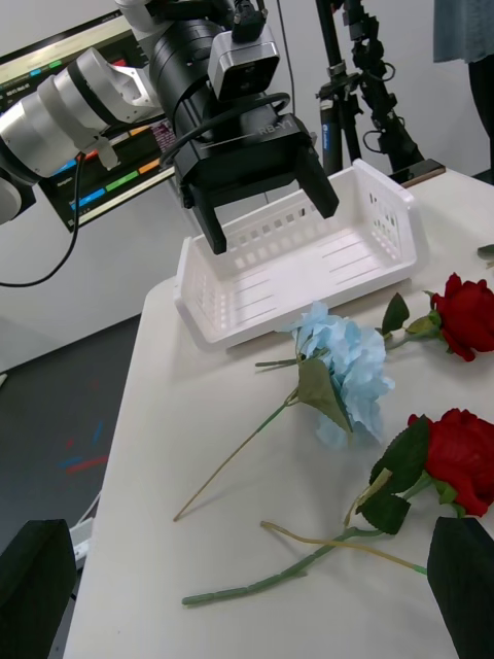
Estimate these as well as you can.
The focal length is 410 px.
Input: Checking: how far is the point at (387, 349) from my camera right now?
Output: 0.506 meters or so.
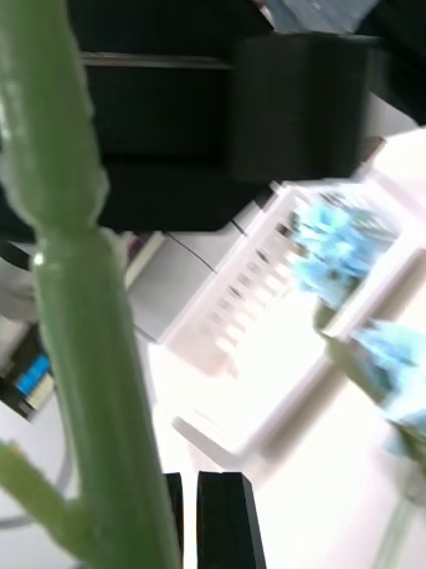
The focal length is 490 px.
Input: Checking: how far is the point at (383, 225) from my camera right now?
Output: 0.610 meters or so.
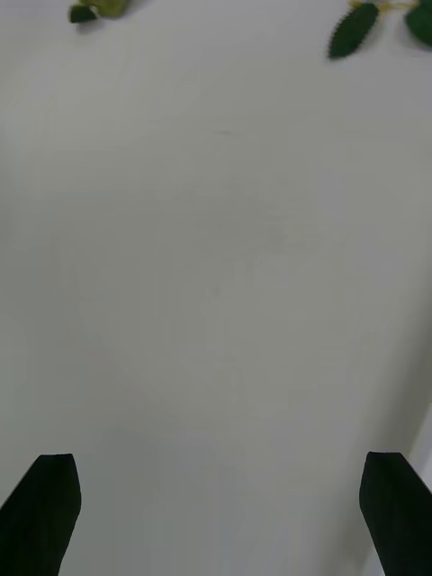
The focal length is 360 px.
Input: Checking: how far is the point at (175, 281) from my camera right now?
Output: 0.315 meters or so.
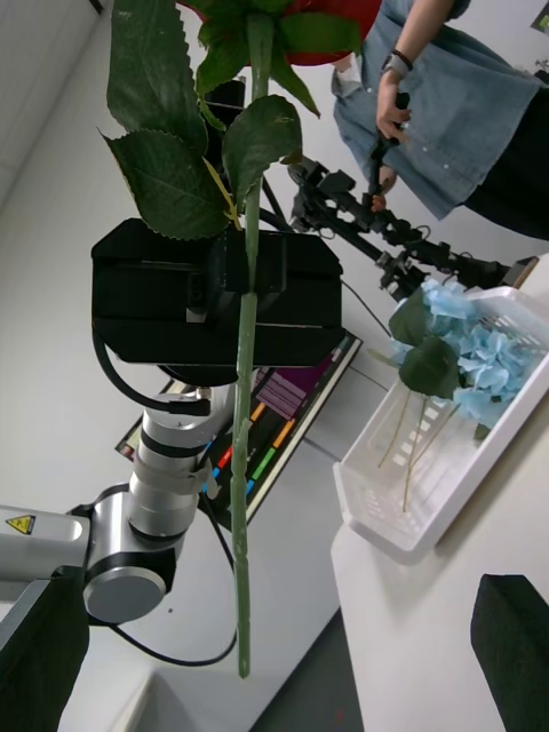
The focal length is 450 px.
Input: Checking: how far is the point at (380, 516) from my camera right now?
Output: 0.645 meters or so.
